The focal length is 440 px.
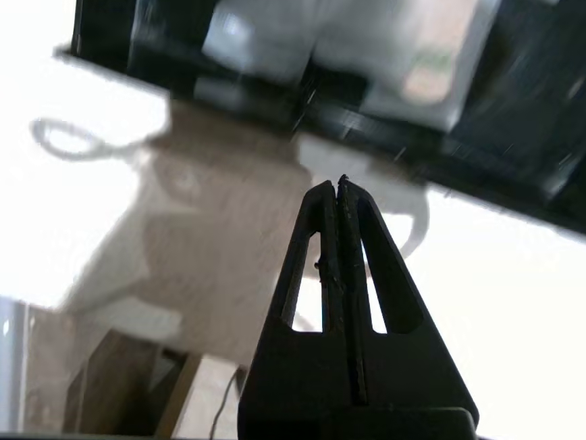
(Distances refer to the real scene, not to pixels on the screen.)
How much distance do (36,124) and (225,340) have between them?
0.491ft

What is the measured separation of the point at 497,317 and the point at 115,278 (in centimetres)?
21.6

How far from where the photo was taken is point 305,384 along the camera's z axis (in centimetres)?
7.5

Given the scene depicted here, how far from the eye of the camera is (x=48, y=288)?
9.91 inches

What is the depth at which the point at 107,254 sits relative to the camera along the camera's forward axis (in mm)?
238

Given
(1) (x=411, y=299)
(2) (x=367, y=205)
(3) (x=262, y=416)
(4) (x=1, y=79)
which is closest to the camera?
(3) (x=262, y=416)

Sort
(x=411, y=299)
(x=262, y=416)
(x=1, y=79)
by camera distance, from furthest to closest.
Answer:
(x=1, y=79), (x=411, y=299), (x=262, y=416)

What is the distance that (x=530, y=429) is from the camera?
0.275 m

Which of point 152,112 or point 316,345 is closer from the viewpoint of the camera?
point 316,345

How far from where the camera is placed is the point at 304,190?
214mm

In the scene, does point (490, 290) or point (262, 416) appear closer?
point (262, 416)

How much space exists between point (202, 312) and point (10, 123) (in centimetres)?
13.5

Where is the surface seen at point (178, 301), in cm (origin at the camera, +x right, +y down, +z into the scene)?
(-6.4, 4.6, 24.7)

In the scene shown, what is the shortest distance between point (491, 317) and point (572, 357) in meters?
0.060

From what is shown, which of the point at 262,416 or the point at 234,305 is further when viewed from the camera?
the point at 234,305

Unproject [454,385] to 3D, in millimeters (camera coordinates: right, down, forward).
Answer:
(28, 28, 74)

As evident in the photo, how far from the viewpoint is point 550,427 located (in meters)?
0.272

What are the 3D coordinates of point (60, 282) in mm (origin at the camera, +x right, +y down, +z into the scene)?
(-131, 35, 249)

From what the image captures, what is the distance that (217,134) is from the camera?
0.671 feet

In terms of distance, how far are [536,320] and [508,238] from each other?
57mm

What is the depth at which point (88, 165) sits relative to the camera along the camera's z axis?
216 mm

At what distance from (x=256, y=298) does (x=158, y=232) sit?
63 mm

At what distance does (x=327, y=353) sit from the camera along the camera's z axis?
0.265 feet
